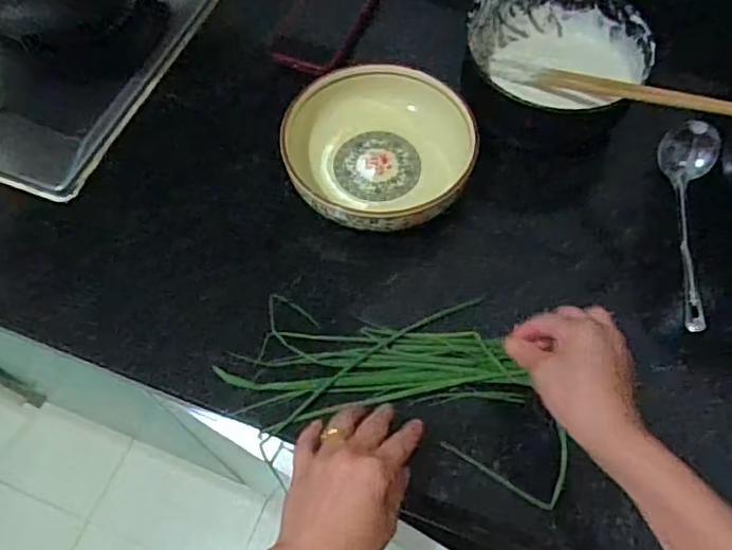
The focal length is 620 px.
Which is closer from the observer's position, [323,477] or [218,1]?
[323,477]

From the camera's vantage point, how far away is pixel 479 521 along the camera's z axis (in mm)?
475

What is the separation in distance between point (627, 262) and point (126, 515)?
3.189 feet

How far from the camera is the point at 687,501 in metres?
0.34

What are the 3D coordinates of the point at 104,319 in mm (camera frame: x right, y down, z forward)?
(-231, 40, 549)

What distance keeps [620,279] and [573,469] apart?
0.18 m

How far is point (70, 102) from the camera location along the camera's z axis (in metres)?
0.72

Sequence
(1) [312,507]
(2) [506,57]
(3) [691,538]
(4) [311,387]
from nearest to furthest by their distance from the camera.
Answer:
(3) [691,538] < (1) [312,507] < (4) [311,387] < (2) [506,57]

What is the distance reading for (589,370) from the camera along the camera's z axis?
0.40 meters

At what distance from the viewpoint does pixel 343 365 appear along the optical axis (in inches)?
20.17

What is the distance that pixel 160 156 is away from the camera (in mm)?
623

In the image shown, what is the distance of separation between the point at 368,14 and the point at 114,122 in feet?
0.99

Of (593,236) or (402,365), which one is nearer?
(402,365)

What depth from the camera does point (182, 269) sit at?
574 mm

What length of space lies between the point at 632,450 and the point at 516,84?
1.346 ft

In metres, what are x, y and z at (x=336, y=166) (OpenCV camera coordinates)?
(-0.028, -0.105, 0.601)

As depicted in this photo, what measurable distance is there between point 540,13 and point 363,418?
0.48 metres

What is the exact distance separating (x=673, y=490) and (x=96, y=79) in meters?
0.71

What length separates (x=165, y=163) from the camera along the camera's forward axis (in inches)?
24.38

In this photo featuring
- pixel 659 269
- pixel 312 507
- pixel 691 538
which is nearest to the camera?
pixel 691 538

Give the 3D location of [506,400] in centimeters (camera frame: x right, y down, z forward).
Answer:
(11.2, 10.0, 49.6)

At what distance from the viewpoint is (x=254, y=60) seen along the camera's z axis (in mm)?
670

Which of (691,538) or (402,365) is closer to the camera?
(691,538)
